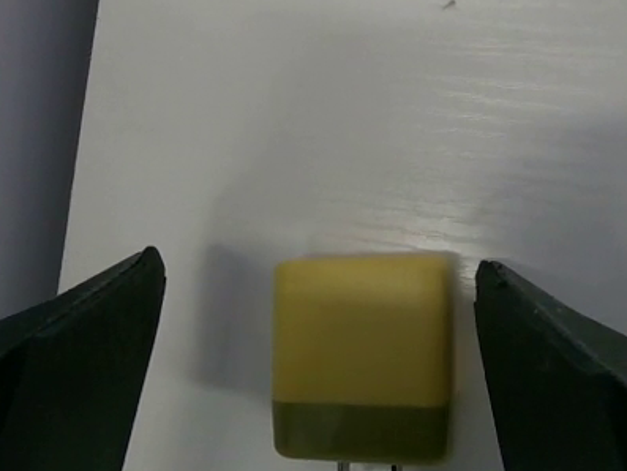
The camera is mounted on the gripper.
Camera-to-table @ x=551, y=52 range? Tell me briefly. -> Depth: 149 mm.
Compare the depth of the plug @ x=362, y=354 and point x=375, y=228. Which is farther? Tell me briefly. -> That's point x=375, y=228.
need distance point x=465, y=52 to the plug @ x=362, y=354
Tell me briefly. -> Around 81 mm.
